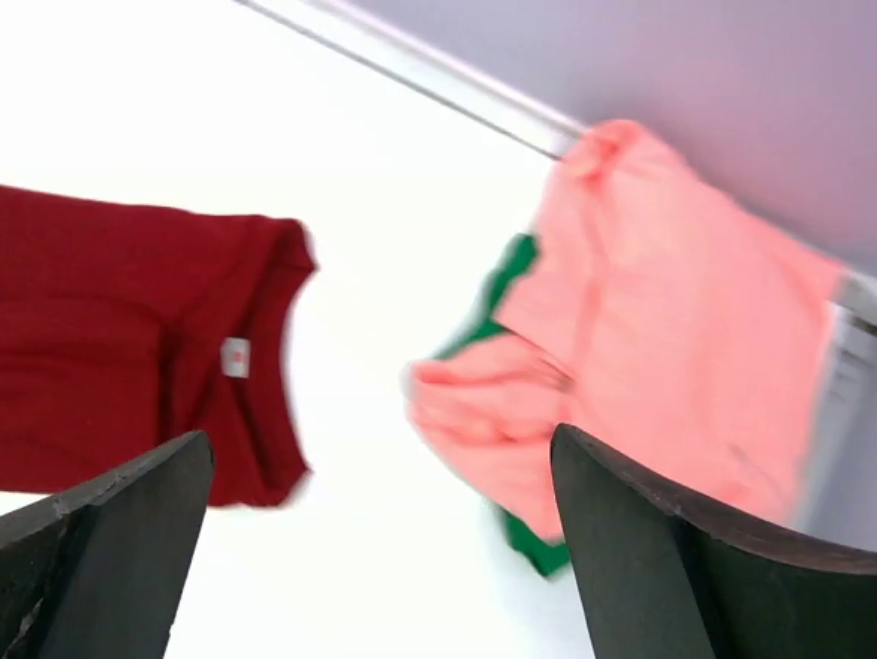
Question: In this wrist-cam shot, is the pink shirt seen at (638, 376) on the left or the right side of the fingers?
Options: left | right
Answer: right

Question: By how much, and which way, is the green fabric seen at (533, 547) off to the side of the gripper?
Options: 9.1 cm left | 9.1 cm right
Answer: 9.1 cm right

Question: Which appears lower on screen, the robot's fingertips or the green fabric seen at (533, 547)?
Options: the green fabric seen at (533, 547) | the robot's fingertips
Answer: the green fabric seen at (533, 547)

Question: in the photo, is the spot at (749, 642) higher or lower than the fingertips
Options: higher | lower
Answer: lower

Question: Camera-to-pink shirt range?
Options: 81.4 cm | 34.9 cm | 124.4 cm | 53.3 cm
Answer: 34.9 cm

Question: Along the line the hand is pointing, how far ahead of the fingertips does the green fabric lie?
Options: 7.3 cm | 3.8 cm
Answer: 7.3 cm

